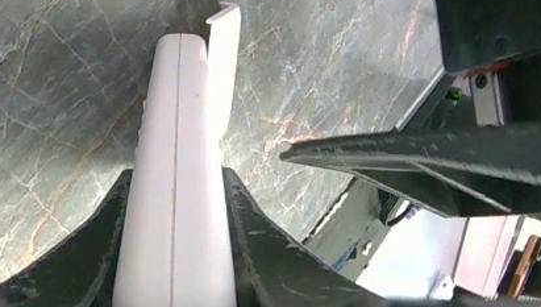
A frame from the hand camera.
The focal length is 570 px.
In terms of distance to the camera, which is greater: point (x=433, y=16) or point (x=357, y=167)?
point (x=433, y=16)
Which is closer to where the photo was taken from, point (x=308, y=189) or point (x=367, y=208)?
point (x=308, y=189)
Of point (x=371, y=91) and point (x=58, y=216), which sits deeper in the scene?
point (x=371, y=91)
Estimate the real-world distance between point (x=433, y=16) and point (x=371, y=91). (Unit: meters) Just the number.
0.099
